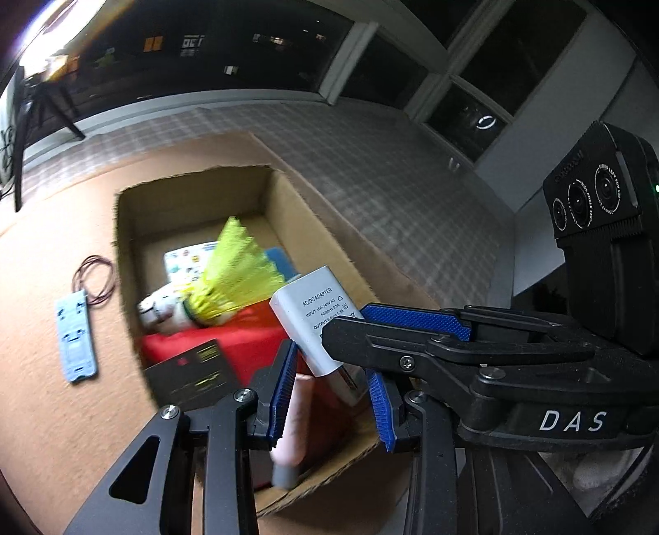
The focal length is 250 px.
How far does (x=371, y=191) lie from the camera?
0.43m

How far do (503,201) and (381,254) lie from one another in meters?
1.11

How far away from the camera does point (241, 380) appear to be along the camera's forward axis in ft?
0.42

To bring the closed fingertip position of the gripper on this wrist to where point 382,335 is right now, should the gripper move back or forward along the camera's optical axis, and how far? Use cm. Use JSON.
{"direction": "back", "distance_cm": 4.6}

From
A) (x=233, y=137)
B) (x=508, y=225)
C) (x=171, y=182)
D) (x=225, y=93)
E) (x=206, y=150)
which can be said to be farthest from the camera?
(x=508, y=225)

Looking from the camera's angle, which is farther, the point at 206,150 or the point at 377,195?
the point at 377,195

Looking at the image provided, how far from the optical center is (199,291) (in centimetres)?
14.3

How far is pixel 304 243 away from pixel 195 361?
0.17 meters

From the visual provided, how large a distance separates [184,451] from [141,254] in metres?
0.21

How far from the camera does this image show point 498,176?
966mm

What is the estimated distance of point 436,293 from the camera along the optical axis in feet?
1.15

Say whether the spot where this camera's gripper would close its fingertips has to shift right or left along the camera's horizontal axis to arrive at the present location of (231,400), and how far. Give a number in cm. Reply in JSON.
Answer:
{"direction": "left", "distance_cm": 3.0}

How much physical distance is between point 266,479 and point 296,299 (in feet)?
0.36

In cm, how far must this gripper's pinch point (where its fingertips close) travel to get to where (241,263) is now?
6.8

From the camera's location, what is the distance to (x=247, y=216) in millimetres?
271

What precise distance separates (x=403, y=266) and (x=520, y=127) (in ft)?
3.71

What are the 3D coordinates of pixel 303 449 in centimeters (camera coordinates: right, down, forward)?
(-1.5, 9.6, 11.9)

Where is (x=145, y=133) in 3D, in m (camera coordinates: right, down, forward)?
(-0.314, -0.250, 0.287)

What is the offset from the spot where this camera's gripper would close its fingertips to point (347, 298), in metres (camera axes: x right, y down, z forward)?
(0.010, -0.024, 0.009)

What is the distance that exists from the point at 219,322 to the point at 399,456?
0.20 m

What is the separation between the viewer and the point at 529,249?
0.59 metres

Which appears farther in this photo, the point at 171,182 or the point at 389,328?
the point at 171,182

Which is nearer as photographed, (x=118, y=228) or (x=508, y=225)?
(x=118, y=228)

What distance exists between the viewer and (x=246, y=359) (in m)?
0.14

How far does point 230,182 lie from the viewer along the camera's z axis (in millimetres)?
227

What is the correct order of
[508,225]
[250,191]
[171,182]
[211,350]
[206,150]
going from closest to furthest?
[211,350]
[171,182]
[250,191]
[206,150]
[508,225]

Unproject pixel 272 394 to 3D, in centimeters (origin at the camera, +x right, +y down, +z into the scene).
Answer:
(-1.8, 3.7, 7.4)
